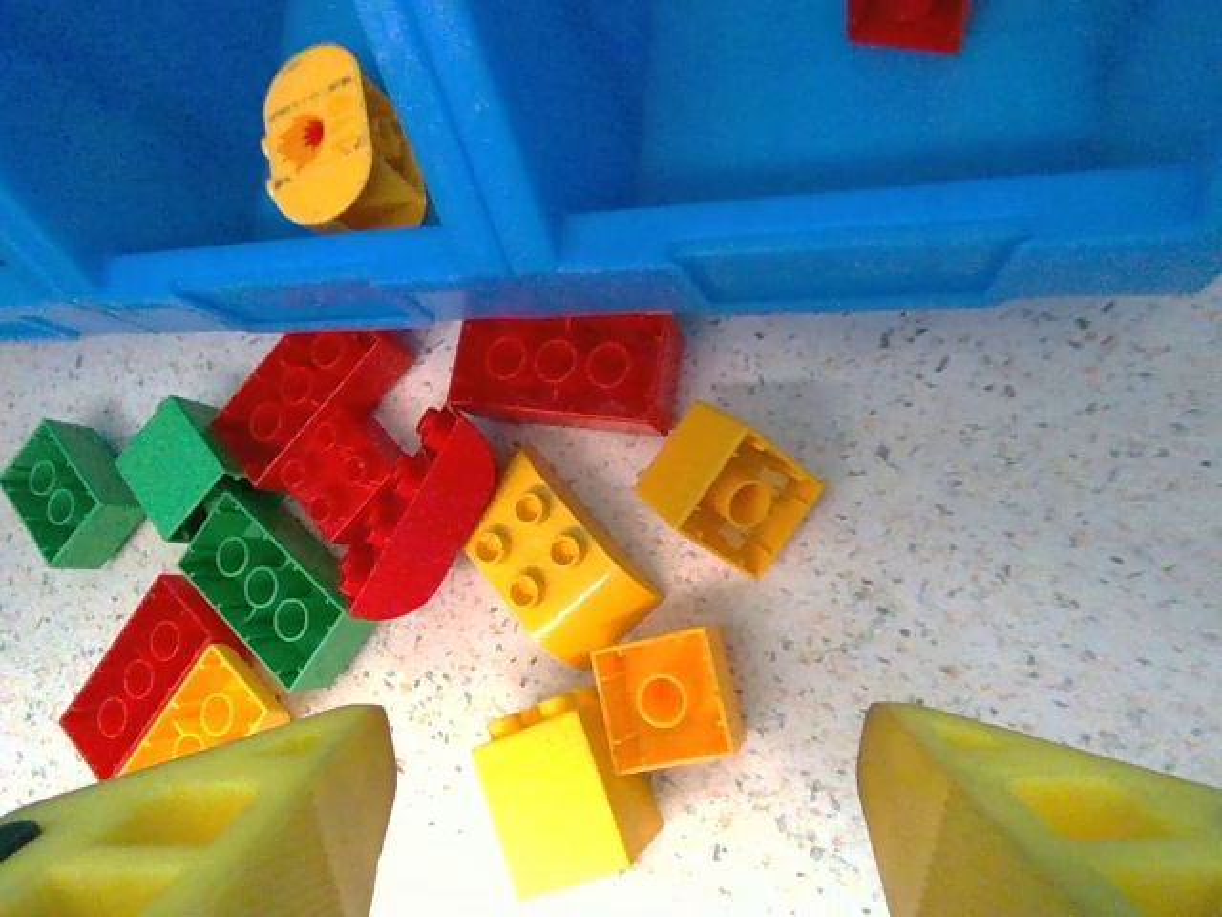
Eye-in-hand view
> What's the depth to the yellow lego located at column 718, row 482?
19.0 cm.
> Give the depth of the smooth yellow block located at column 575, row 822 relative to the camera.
18.0 cm.
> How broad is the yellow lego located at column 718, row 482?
4.1 cm.
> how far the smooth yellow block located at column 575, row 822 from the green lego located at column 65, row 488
22.2 cm.
